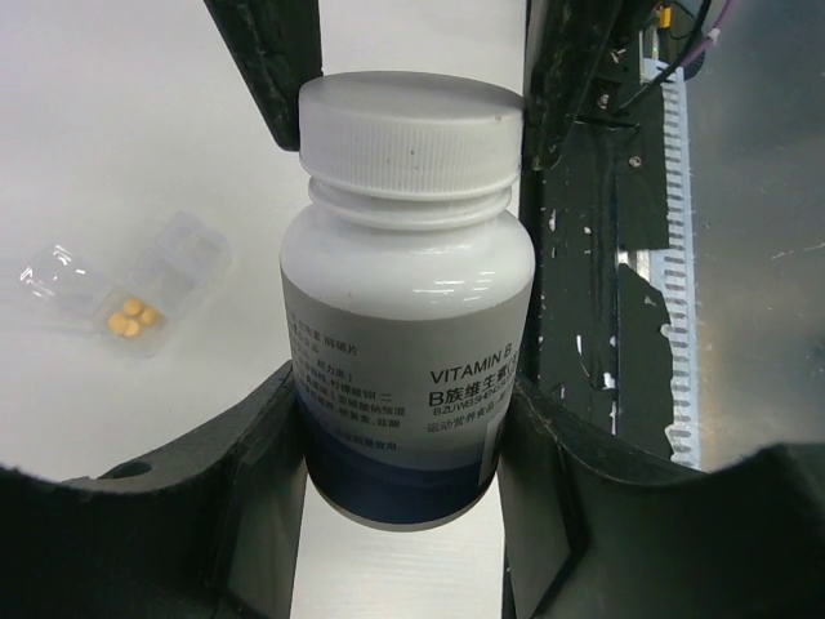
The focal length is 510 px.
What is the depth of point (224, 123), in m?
0.349
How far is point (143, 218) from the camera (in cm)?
32.6
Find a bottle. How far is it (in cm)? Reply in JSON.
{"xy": [406, 290], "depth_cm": 8.3}
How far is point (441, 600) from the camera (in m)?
0.313
